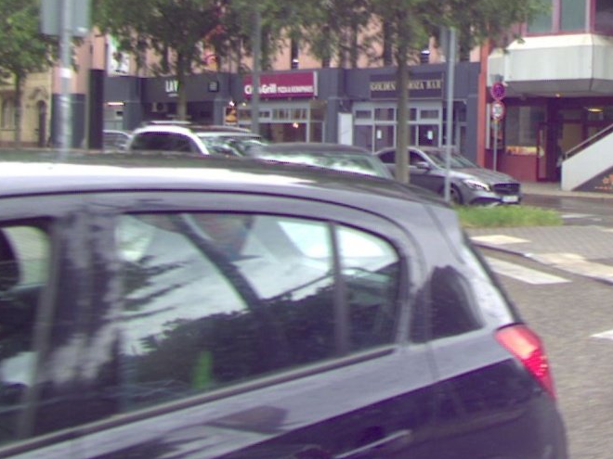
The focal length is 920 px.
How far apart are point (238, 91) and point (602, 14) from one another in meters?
20.0

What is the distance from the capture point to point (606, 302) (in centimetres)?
853

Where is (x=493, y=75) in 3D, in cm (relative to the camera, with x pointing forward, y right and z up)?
(3000, 624, 492)

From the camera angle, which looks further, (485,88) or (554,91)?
(485,88)

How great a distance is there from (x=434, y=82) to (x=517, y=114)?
344cm

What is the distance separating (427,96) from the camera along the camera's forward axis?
35744 millimetres

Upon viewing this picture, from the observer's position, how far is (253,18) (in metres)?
19.5

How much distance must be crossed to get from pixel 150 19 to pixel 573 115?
21.5 m

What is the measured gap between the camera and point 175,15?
824 inches

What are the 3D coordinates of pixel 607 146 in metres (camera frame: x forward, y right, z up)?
(27.39, 9.25, 2.45)

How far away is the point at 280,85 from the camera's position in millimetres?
41156

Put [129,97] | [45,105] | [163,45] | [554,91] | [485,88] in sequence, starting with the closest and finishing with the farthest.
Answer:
[163,45], [554,91], [485,88], [129,97], [45,105]

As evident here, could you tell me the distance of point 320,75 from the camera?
129ft

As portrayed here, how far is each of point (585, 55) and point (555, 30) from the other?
1683 millimetres

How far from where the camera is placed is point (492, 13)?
16.3 metres

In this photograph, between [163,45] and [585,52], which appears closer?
[163,45]

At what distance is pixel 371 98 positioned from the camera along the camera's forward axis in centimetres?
3819

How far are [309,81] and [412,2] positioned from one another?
25.3 m

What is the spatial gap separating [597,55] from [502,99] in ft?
21.4

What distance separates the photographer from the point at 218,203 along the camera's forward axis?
203cm

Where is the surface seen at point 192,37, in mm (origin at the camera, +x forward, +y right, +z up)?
(21054, -2550, 4223)

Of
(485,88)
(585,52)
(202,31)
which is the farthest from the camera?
(485,88)

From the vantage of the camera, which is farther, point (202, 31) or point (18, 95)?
point (18, 95)
